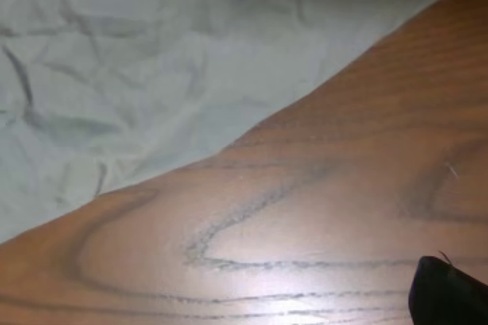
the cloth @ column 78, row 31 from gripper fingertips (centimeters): 23.5
